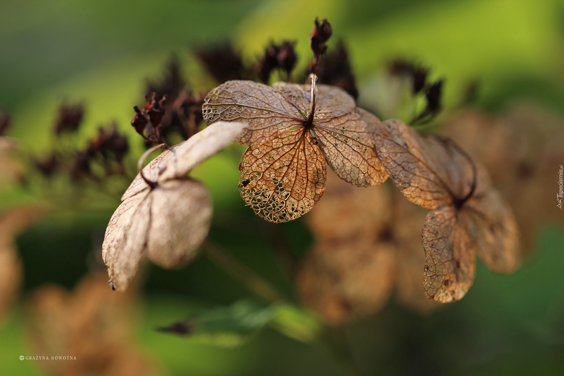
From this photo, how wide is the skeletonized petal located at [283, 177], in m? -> 0.014 metres
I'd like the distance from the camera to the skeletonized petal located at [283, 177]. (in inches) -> 4.0 inches
